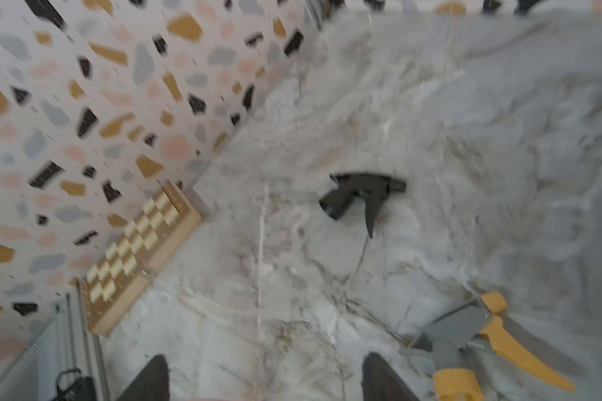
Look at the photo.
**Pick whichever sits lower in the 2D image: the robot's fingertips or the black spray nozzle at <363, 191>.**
the robot's fingertips

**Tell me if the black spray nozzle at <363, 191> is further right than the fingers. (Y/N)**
Y

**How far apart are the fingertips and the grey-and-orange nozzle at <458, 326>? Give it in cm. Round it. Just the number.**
22

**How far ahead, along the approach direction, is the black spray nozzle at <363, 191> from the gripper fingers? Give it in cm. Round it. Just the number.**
26

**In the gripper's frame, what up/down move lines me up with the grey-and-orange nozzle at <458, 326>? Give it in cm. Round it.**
down: 11

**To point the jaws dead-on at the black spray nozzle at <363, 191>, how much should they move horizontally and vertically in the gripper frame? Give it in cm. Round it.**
right: 11, down: 6

